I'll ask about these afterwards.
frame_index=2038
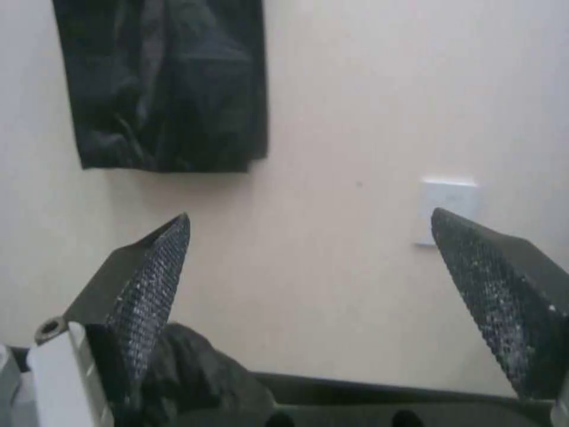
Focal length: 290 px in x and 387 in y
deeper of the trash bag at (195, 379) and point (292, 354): point (292, 354)
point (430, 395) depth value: 24.4 in
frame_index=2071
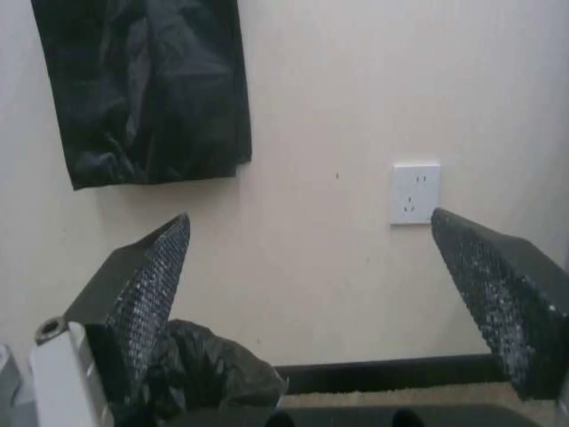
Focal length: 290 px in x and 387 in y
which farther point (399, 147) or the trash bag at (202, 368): point (399, 147)
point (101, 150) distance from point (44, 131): 6.3 in
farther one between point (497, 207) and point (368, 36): point (497, 207)
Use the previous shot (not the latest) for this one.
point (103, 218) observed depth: 23.0 in
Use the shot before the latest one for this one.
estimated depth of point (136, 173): 21.7 in
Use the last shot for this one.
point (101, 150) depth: 19.1 in
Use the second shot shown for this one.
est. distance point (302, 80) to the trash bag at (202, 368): 15.2 in
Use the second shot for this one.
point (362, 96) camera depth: 20.7 in
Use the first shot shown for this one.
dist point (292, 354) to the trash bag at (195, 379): 12.4 in
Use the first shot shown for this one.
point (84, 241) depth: 23.8 in
